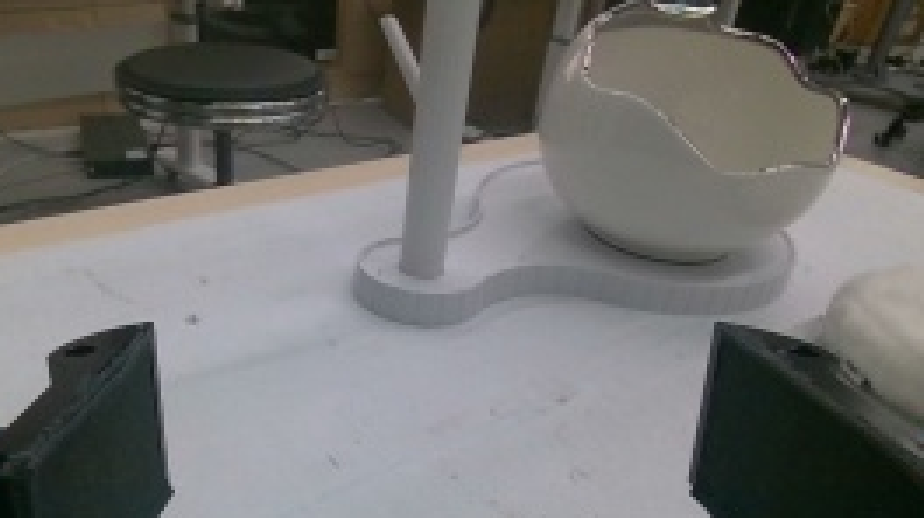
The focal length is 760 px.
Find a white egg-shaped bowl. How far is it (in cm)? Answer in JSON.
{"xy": [656, 180], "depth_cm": 32.3}
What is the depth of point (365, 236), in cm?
39.8
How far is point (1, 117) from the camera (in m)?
2.304
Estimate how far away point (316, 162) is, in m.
2.338
